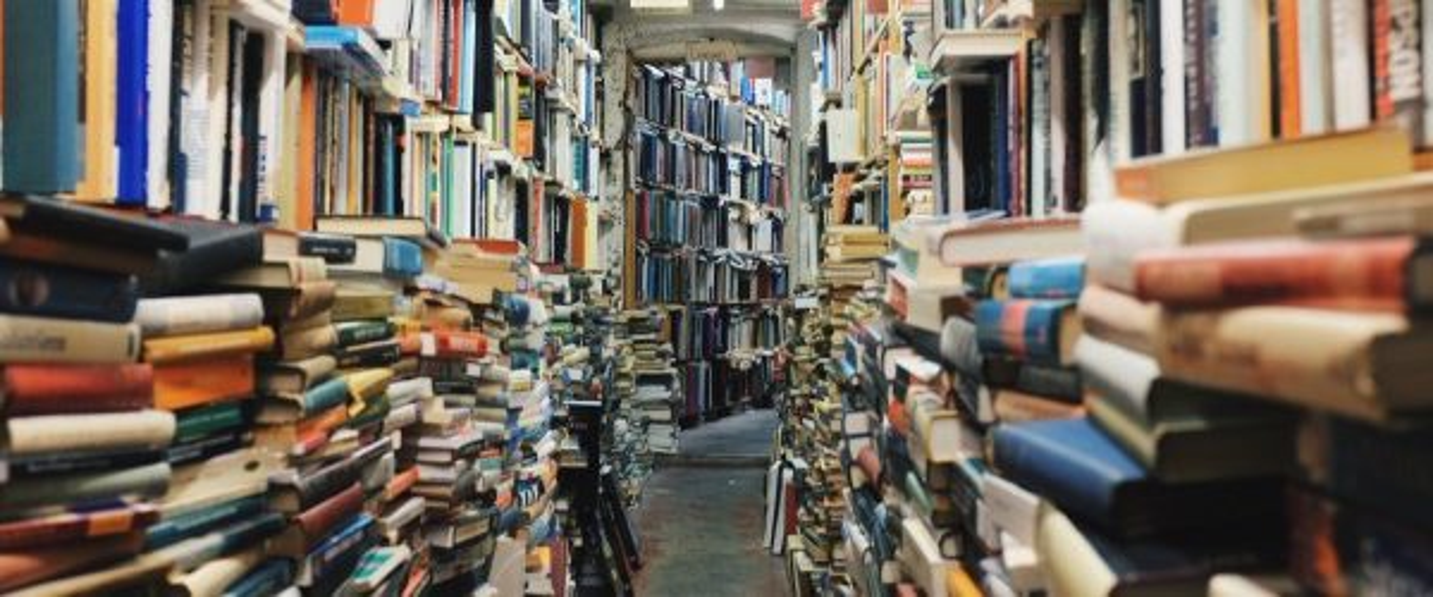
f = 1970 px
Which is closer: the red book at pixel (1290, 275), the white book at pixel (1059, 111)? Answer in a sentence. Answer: In this photo, of the red book at pixel (1290, 275) and the white book at pixel (1059, 111), the one closer to the camera is the red book.
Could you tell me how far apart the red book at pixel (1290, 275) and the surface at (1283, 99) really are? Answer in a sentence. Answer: The red book at pixel (1290, 275) and the surface at (1283, 99) are 0.46 m apart.
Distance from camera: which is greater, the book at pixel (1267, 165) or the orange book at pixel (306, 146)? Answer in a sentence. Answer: Comparing the book at pixel (1267, 165) with the orange book at pixel (306, 146), the object at greater depth is the orange book.
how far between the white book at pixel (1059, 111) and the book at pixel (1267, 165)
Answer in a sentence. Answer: The distance separating the white book at pixel (1059, 111) and the book at pixel (1267, 165) is roughly 0.85 m.
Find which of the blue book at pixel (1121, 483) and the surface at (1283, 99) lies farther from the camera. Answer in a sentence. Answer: For the blue book at pixel (1121, 483) versus the surface at (1283, 99), the deeper object is the surface at (1283, 99).
